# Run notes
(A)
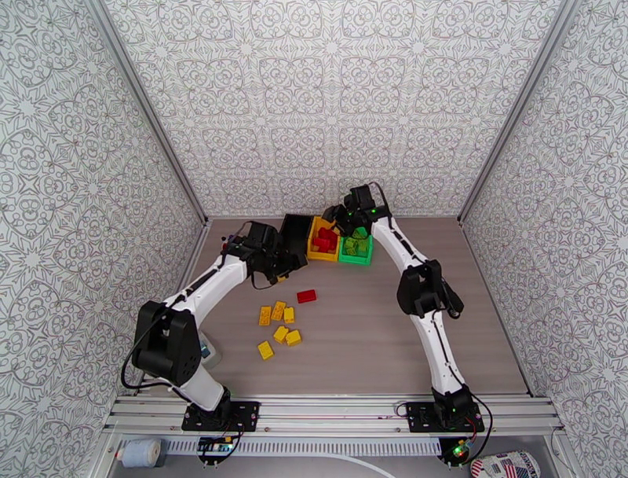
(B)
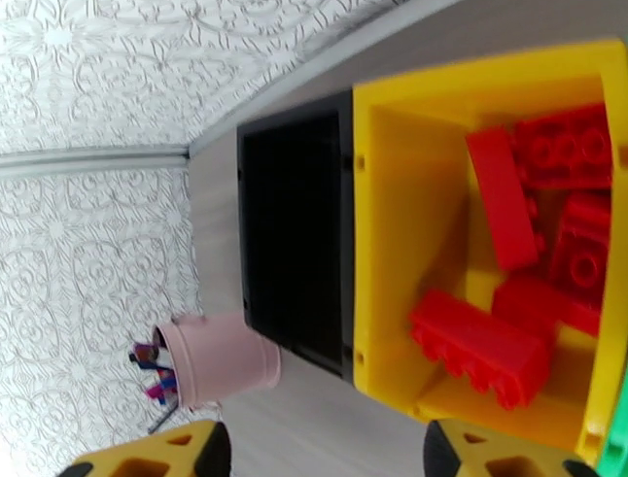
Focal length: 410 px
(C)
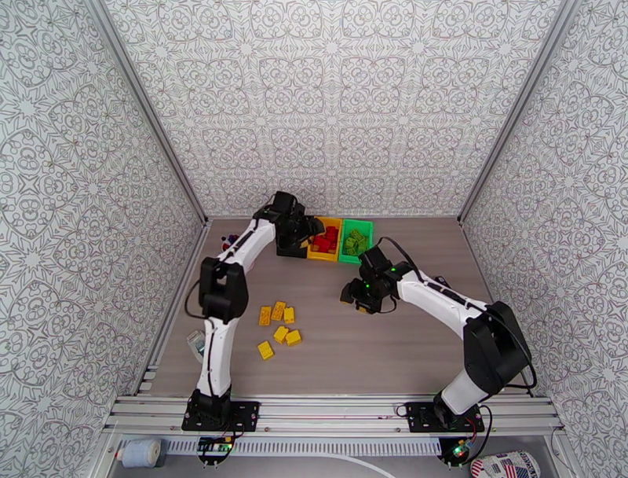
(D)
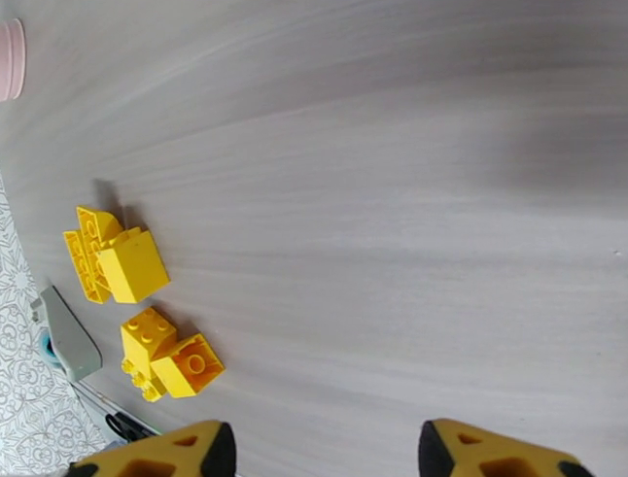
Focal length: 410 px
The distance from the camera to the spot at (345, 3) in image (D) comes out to 13.6 cm.
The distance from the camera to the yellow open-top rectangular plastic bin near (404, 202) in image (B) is 18.3 cm.
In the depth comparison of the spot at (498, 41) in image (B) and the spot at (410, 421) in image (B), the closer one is the spot at (498, 41) in image (B).
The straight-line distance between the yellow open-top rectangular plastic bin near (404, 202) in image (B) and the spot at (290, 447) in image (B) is 35.9 cm.
